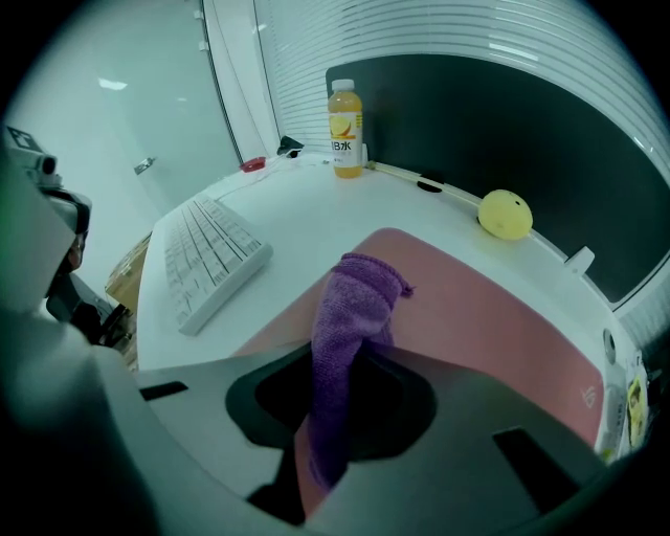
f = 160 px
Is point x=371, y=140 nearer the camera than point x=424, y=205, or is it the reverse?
Point x=424, y=205
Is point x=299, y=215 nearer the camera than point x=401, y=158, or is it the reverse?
Point x=299, y=215
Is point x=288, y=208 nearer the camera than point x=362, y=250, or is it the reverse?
Point x=362, y=250
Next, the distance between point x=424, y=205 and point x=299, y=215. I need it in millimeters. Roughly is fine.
208 mm
